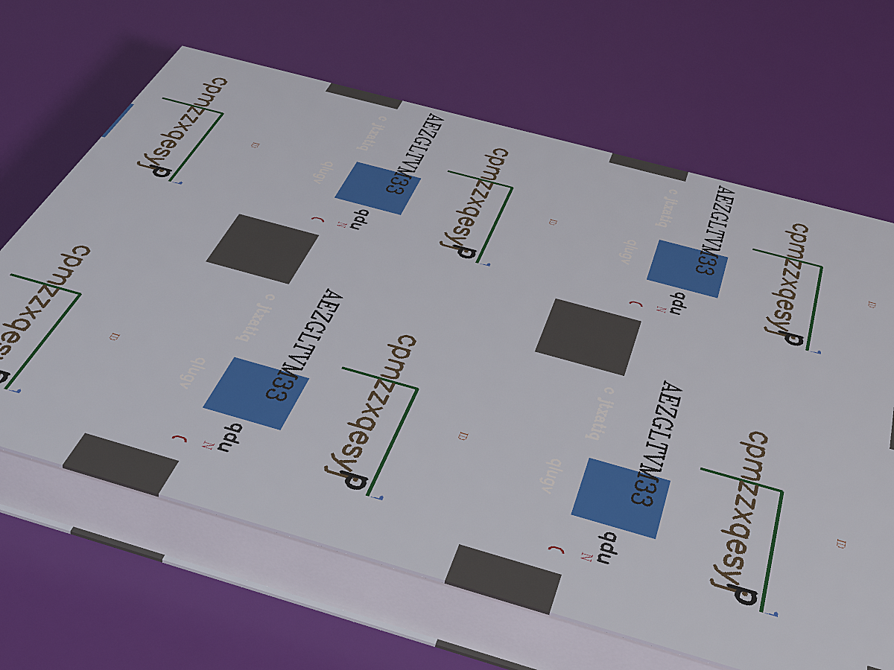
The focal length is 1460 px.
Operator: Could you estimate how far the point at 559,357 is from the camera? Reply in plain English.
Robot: From the viewpoint of this photo, the point at 559,357 is 36.1 cm away.
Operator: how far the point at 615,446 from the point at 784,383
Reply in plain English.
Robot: The direct distance between the point at 615,446 and the point at 784,383 works out to 5.1 cm.
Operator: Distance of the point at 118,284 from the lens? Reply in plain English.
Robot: From the lens, the point at 118,284 is about 36.5 cm away.
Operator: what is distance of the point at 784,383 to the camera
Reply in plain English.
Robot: The point at 784,383 sits 36.1 cm from the camera.
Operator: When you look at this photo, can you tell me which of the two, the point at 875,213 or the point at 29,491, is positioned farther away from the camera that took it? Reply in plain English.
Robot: As for the point at 875,213 and the point at 29,491, the farther away is the point at 875,213.
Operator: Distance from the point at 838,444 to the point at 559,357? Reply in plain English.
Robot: Taking depth into account, the point at 559,357 and the point at 838,444 are 6.9 cm apart.
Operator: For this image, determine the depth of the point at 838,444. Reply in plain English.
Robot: In camera coordinates, the point at 838,444 has a depth of 34.7 cm.
